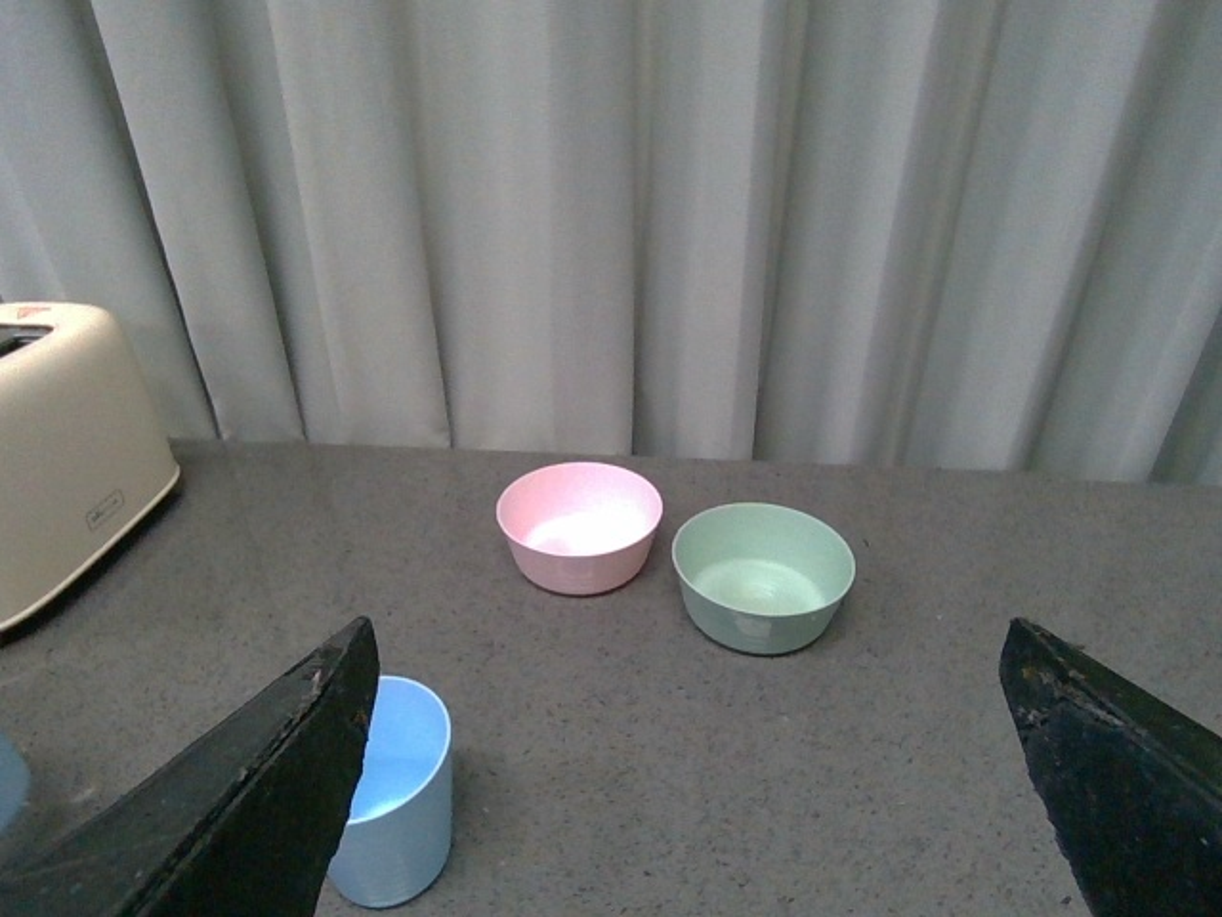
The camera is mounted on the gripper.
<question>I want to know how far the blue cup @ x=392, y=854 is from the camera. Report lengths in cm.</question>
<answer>32.1 cm.</answer>
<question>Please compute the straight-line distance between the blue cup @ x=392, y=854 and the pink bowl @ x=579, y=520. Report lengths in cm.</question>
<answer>31.8 cm.</answer>
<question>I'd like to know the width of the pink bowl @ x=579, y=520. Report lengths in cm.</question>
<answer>11.3 cm.</answer>
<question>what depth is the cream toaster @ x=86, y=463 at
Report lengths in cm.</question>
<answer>54.0 cm.</answer>
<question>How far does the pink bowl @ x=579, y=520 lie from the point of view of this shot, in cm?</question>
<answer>60.7 cm.</answer>
